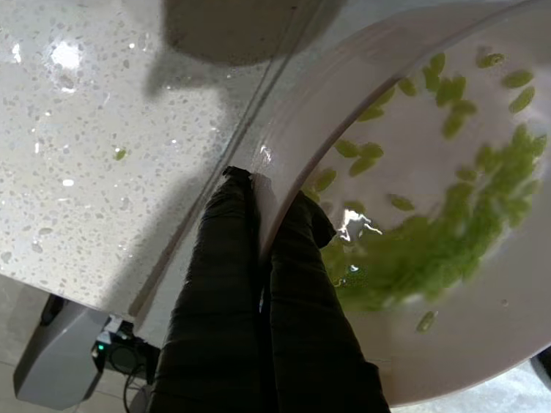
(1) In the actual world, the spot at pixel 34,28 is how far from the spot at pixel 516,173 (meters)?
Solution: 0.230 m
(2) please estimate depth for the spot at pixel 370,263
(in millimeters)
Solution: 178 mm
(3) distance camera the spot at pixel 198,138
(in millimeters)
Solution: 292 mm
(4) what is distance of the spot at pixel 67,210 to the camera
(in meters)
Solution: 0.287 m
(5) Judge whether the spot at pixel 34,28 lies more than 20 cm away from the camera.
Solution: Yes
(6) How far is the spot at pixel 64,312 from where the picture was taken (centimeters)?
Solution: 99.0 cm
